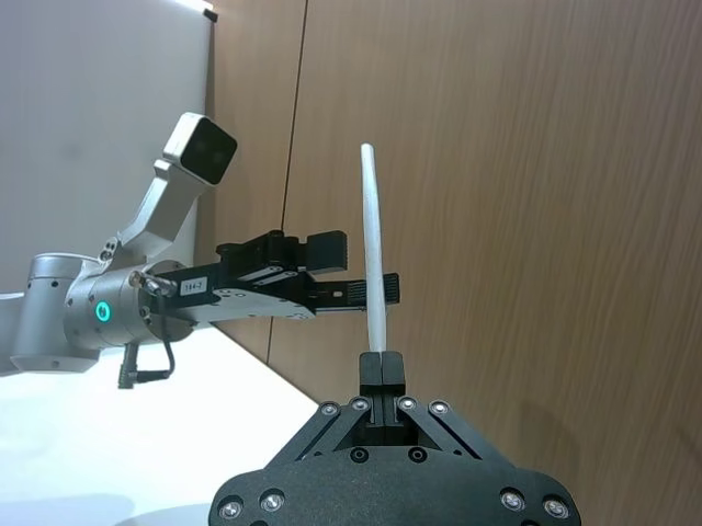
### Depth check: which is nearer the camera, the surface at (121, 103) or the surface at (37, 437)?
surface at (37, 437)

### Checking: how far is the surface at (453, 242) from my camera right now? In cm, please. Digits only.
50

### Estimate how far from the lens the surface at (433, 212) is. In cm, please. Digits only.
51

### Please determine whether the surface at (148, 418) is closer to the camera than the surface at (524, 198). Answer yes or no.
no

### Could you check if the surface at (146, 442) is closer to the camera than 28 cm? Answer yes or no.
no

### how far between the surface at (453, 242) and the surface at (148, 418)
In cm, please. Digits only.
47

